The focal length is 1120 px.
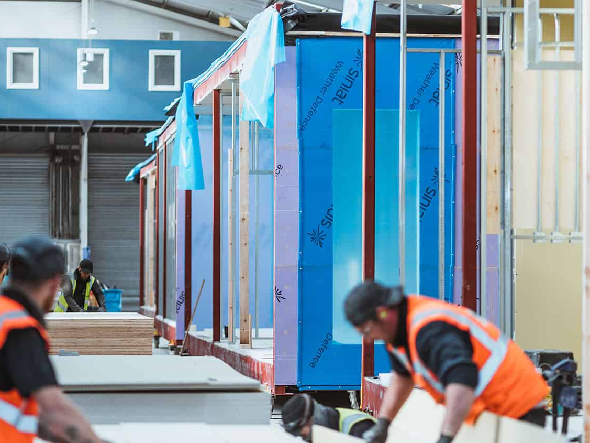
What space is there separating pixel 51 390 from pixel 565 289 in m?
7.68

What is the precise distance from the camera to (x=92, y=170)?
32617 millimetres

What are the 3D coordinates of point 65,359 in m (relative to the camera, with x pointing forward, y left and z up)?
(8.05, 1.66, -1.00)

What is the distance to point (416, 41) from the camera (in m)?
11.9

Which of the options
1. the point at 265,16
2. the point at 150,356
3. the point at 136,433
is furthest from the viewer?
the point at 265,16

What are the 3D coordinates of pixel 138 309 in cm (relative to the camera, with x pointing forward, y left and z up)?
(3238, 455, -255)

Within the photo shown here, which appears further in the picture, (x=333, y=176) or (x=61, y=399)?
(x=333, y=176)

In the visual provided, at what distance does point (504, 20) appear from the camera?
9658 mm

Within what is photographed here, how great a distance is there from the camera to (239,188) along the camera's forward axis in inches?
560

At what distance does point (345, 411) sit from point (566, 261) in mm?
4009

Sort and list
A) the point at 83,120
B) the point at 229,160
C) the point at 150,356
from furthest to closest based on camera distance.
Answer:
the point at 83,120
the point at 229,160
the point at 150,356

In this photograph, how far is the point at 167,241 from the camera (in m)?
22.5

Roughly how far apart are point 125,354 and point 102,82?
1666 cm

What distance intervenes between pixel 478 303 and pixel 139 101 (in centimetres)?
1990

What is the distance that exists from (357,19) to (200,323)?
34.0 ft

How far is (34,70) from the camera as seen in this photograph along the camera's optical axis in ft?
92.3

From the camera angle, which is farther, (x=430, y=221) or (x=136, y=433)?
(x=430, y=221)

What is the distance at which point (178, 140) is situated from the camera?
52.1 ft

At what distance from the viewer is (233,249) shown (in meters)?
15.3

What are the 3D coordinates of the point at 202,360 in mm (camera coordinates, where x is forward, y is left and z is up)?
(7822, 646, -973)

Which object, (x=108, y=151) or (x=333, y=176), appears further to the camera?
(x=108, y=151)

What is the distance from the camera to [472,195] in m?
7.90

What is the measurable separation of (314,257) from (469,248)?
4.21 meters
